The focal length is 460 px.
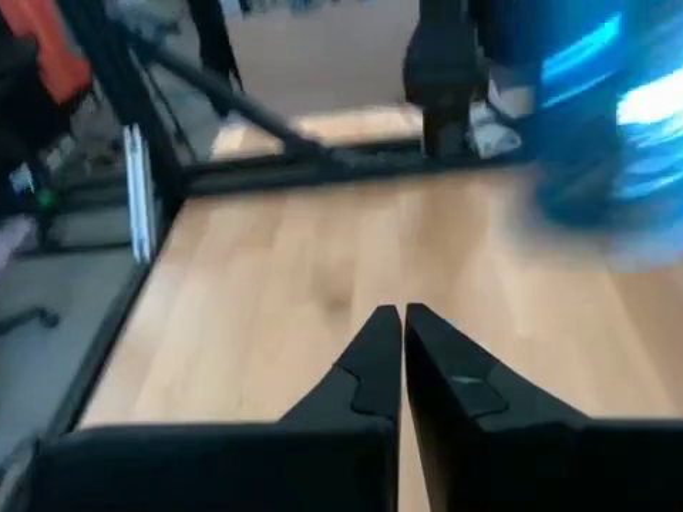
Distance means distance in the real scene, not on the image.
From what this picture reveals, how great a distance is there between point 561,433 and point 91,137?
3.186 m

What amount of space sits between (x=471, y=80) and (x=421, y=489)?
1.310 ft

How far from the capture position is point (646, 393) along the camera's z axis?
33.1 cm

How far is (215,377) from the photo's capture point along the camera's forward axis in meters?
0.409

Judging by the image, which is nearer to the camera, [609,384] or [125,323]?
[609,384]

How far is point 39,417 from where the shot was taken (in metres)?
0.397

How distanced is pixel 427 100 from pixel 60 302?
173.2 cm

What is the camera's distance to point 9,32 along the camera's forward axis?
2230 mm

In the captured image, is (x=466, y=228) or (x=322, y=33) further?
(x=322, y=33)

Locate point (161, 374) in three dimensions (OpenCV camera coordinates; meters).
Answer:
(-0.162, 0.107, 0.422)

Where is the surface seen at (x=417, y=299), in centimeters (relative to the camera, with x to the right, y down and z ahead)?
(7.2, 4.1, 43.5)

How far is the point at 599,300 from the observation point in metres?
0.398

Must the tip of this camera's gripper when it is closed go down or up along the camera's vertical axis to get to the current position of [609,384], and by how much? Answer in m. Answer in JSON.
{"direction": "down", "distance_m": 0.079}

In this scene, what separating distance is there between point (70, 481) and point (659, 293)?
464mm

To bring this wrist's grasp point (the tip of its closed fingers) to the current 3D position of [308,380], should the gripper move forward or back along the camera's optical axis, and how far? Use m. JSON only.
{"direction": "forward", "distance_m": 0.282}

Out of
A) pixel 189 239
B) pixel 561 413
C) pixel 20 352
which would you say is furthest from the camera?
pixel 20 352

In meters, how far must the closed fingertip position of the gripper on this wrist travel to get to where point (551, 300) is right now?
0.346

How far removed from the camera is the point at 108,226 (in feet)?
2.016

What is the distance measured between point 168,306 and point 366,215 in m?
0.237

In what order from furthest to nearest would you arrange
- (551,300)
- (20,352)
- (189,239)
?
(20,352), (189,239), (551,300)

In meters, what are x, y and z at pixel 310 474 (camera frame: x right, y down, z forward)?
(-0.002, 0.018, 0.037)

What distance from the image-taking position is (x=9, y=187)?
64.2cm

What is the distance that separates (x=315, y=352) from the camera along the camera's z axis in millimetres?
411

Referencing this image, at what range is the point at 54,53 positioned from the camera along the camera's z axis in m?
2.398

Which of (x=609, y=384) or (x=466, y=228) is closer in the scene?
(x=609, y=384)

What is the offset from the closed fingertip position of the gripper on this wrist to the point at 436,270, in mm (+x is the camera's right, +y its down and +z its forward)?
(80, -4, 348)

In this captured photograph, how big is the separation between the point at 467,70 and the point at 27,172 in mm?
603
